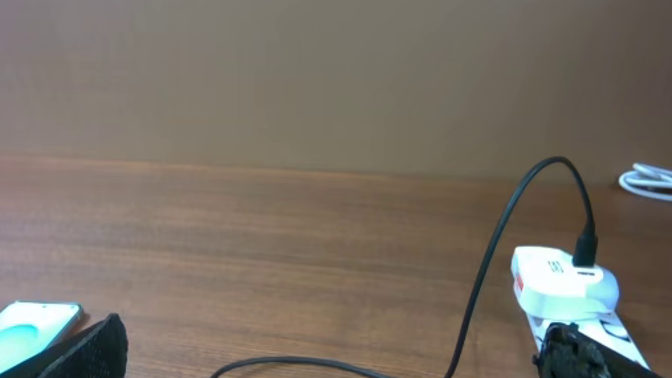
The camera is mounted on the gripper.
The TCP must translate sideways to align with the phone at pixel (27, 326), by 25 centimeters left.
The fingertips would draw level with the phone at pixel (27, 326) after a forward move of 19 centimeters.
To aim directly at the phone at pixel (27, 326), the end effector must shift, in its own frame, down.
